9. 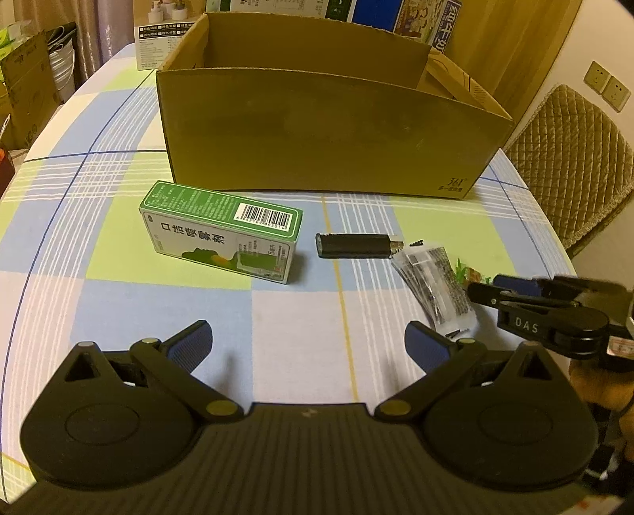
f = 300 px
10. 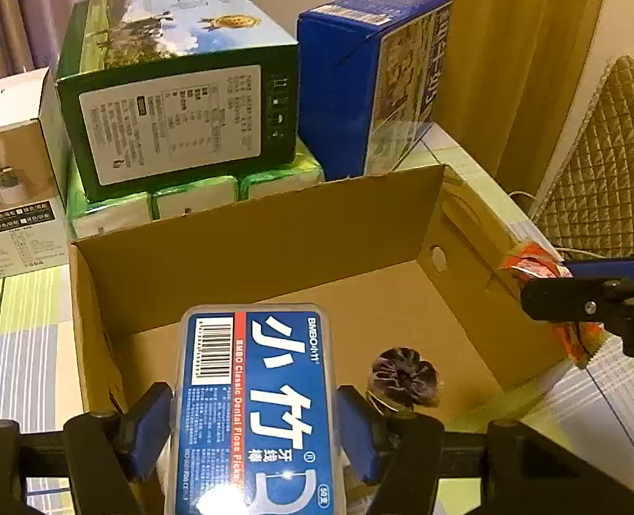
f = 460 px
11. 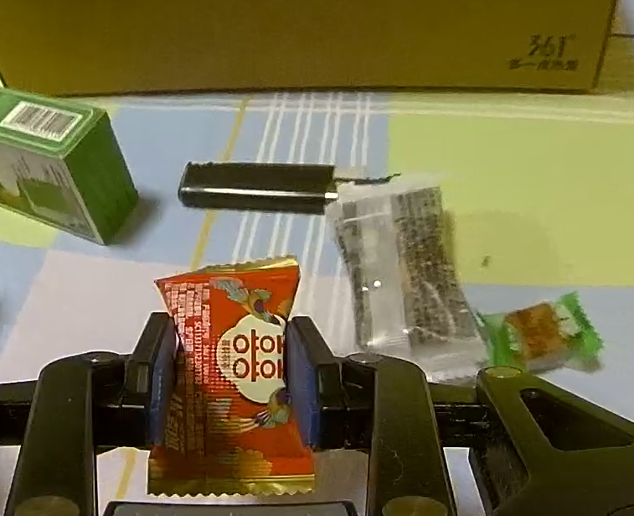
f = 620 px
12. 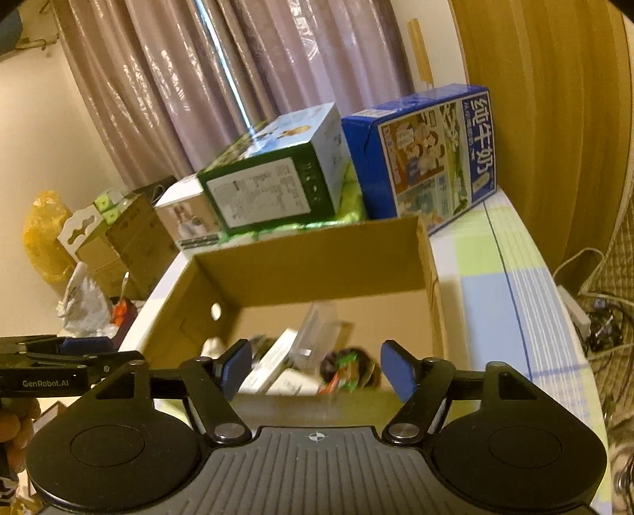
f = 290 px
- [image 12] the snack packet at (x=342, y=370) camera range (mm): 317
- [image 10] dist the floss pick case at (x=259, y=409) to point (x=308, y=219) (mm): 266
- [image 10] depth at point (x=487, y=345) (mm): 415
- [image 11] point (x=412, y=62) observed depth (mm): 295
